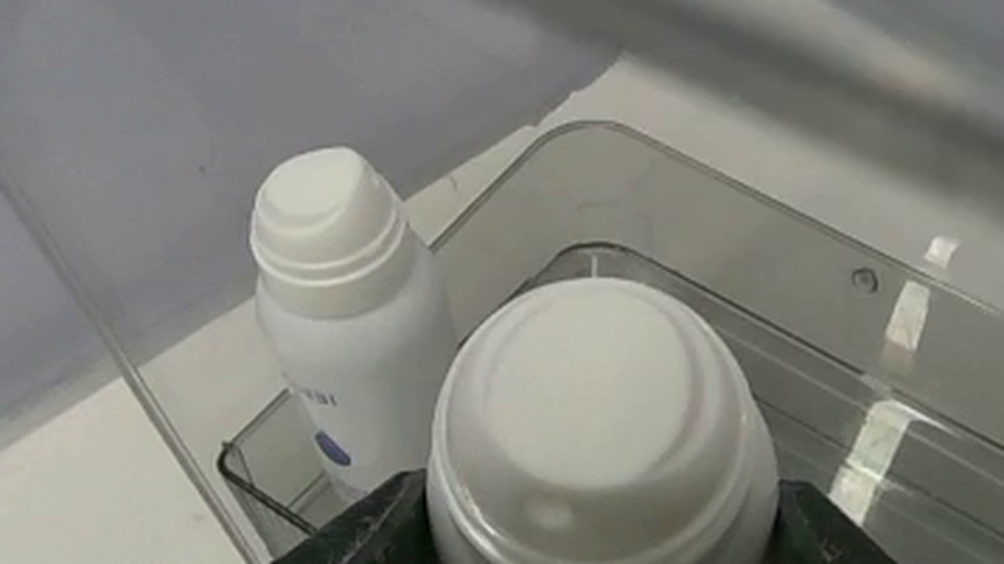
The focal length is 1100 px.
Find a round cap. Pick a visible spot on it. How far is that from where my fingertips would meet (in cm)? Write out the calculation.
Where the fingertips would meet: at (607, 502), depth ≈ 14.9 cm
Round cap: at (332, 234), depth ≈ 22.5 cm
Ahead = object depth − fingertip depth = 22.5 − 14.9 = 7.6 cm
Right of the fingertips ≈ -5.9 cm
Down from the fingertips ≈ -4.6 cm
Total distance = √(ahead² + right² + down²) = √(7.6² + (-5.9)² + (-4.6)²) = 10.7 cm
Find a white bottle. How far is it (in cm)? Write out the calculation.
Pixel: (351, 301)
Opposite edges: (275, 350), (439, 276)
Size in pixels = √((439 − 275)² + (350 − 276)²) = 180 px
Real size ≈ 3.9 cm
Depth = focal length × real size / size in pixels = 1100 × 3.9 / 180 = 23.8 cm
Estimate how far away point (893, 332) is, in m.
0.403
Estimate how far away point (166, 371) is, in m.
0.520
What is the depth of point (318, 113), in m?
0.532
